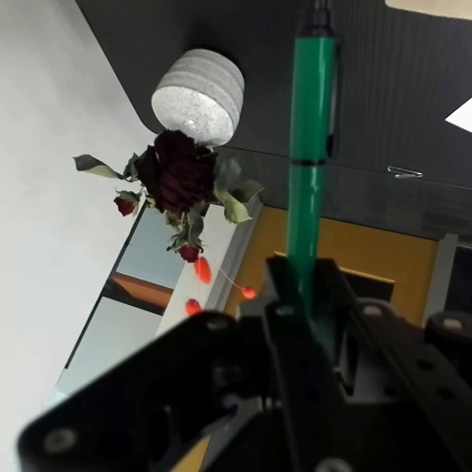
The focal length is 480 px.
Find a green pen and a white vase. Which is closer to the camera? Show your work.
Green pen: at (316, 38), depth: about 13.7 cm
White vase: at (197, 97), depth: about 37.8 cm
Depths: 13.7 < 37.8
Answer: green pen
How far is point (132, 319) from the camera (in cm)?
323.2
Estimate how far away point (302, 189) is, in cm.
15.0
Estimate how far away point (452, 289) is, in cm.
221.6
